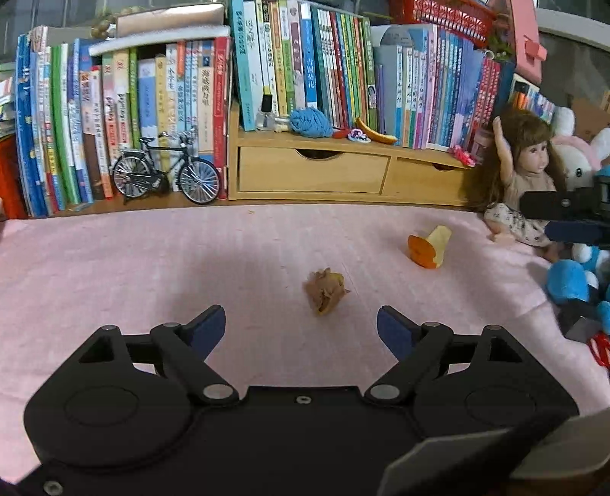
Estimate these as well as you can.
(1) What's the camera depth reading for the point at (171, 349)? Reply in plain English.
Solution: The camera is 75 mm from the point at (171, 349).
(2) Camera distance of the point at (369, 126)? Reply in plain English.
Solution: Roughly 466 mm from the viewpoint.
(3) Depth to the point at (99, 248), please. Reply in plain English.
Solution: Approximately 280 mm.
